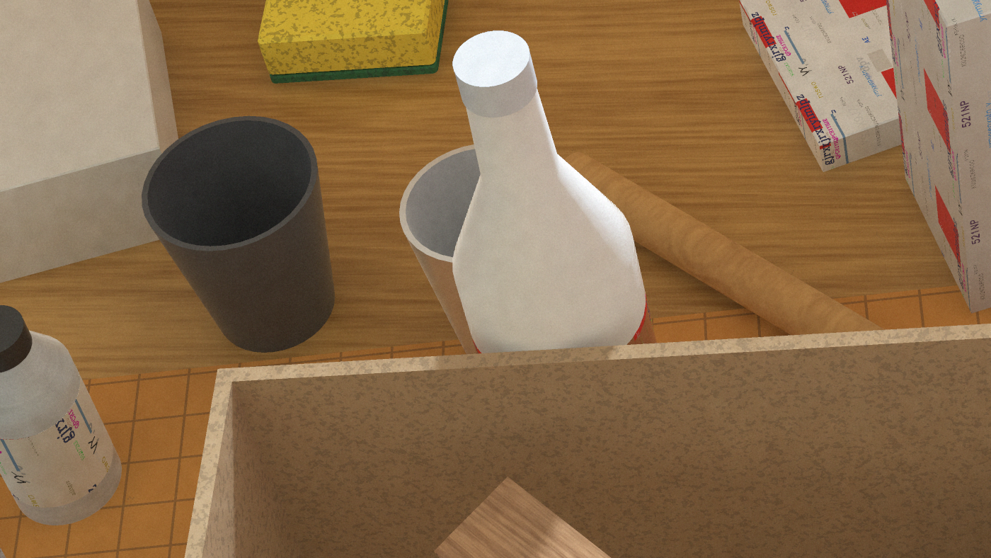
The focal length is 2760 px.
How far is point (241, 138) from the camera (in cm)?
136.6
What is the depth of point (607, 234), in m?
1.12
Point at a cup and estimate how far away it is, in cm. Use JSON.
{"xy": [240, 203], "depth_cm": 139.2}
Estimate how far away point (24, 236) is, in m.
1.43
